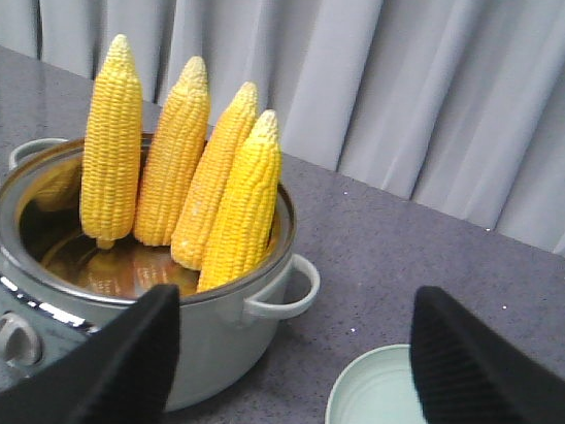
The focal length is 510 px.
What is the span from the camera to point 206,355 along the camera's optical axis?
1.253ft

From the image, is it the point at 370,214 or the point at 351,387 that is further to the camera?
the point at 370,214

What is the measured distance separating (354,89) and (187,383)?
493 millimetres

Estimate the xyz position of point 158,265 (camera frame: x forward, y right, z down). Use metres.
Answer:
(0.490, -0.117, 0.050)

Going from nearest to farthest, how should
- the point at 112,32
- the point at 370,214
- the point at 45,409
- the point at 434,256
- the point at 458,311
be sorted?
1. the point at 45,409
2. the point at 458,311
3. the point at 434,256
4. the point at 370,214
5. the point at 112,32

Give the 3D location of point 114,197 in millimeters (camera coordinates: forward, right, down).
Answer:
(462, -148, -13)

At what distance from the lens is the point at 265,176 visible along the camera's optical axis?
43.8 cm

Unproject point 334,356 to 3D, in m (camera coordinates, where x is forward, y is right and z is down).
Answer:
(0.510, 0.051, 0.142)

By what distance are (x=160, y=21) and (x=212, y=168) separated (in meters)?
0.473

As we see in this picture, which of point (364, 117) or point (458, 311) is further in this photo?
point (364, 117)

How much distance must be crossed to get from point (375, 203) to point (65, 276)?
1.519ft

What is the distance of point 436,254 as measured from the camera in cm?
69.1

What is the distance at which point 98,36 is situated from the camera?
2.965 feet

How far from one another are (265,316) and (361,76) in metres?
0.454

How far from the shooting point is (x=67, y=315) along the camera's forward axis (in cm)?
34.2

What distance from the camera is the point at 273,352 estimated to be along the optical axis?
501 mm

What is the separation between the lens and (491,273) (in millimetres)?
675

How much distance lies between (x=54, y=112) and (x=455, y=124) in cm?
60.7

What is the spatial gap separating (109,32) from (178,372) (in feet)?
2.234

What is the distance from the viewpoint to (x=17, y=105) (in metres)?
0.804

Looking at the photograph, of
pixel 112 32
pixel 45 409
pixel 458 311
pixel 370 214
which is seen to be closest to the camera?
pixel 45 409

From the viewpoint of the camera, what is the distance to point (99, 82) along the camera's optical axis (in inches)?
17.31

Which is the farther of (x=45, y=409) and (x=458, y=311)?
(x=458, y=311)
